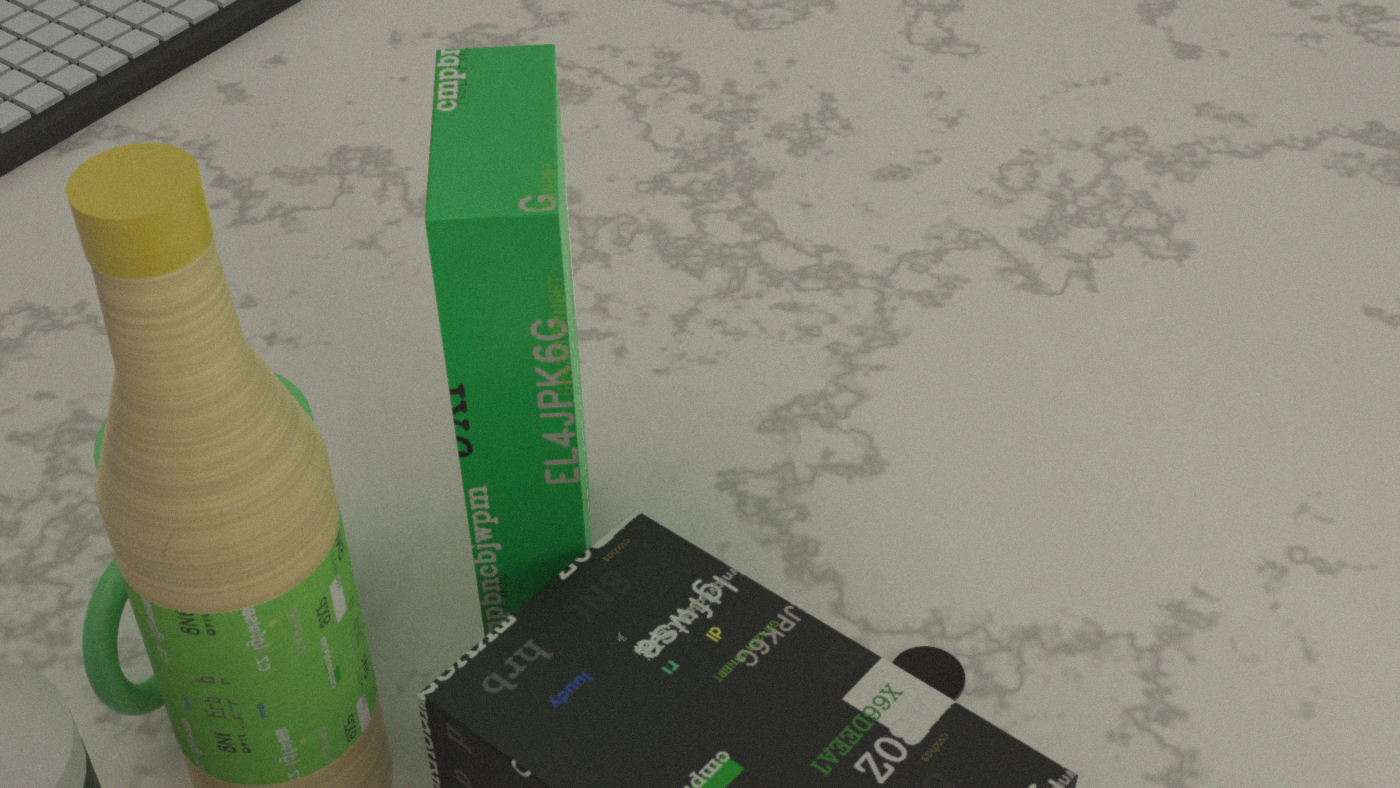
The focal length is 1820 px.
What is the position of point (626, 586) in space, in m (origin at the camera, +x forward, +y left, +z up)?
(0.552, 0.022, -0.058)

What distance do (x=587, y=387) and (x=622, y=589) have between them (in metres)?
0.169

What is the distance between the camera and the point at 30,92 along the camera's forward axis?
0.837 metres

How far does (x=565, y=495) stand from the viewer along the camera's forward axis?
0.553 m

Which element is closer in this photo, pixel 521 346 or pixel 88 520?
pixel 521 346

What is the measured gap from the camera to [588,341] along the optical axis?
0.727m

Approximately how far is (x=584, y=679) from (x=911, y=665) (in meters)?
0.127

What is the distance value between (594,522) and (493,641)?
4.79 inches

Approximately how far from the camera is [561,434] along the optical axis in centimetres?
53.5

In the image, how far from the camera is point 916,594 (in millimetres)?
626

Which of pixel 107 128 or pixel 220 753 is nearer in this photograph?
pixel 220 753

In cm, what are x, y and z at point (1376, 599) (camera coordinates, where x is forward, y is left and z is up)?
(62.2, -23.1, -7.0)

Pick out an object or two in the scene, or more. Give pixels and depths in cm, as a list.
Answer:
- box (508, 316): 50.4 cm

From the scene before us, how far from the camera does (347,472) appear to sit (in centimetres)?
67.4

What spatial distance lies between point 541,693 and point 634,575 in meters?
0.052

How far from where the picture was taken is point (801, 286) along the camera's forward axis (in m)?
0.751

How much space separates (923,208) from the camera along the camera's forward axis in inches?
31.09
